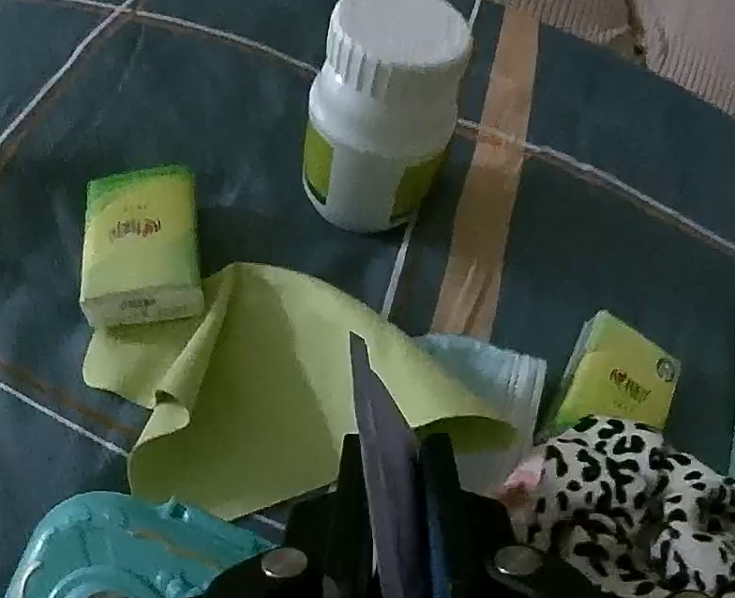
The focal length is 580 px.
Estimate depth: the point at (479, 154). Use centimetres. 28
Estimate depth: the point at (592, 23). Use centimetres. 41
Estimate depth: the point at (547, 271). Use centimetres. 25
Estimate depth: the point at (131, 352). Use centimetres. 20
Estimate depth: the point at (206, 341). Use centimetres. 19
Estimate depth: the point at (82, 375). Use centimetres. 20
